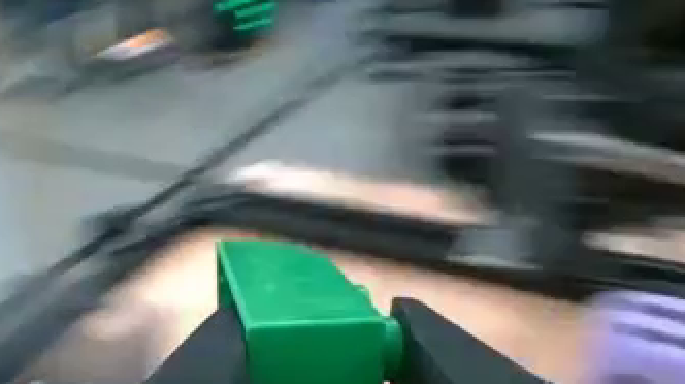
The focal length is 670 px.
the point at (454, 341) observed depth ... 0.09 m
sensor-to-point at (106, 131) distance ... 3.44 m
closer: the point at (263, 347) or the point at (50, 195) ... the point at (263, 347)
depth to the point at (314, 285) ... 0.11 m
distance between the point at (106, 131) and the point at (454, 341) ... 3.61 m
